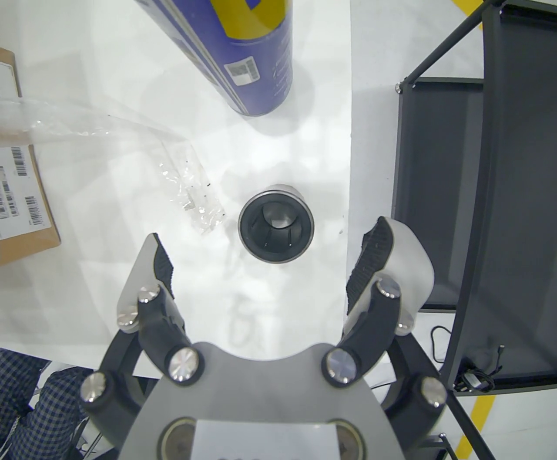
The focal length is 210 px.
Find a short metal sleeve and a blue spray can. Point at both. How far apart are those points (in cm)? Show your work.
Short metal sleeve: at (276, 229), depth: about 15.1 cm
Blue spray can: at (244, 53), depth: about 9.3 cm
Gap across the image: about 8.5 cm
Depth gap = 15.1 - 9.3 = 5.8 cm
Total distance = sqrt(gap across the image^2 + depth gap^2) = sqrt(8.5^2 + 5.8^2) = 10.3 cm
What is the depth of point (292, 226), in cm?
14.6
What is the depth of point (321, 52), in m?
0.170
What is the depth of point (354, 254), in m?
0.867
